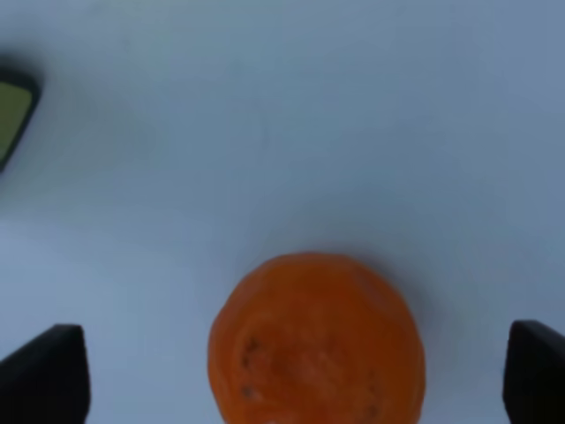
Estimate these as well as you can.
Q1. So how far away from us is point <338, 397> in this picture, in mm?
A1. About 157 millimetres.

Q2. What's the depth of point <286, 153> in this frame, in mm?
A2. About 211 millimetres.

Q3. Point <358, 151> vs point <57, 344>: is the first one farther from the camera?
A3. Yes.

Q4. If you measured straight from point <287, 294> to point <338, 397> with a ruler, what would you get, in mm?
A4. About 33 millimetres.

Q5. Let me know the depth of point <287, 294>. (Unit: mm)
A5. About 163 millimetres.

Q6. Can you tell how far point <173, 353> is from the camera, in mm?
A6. About 219 millimetres.

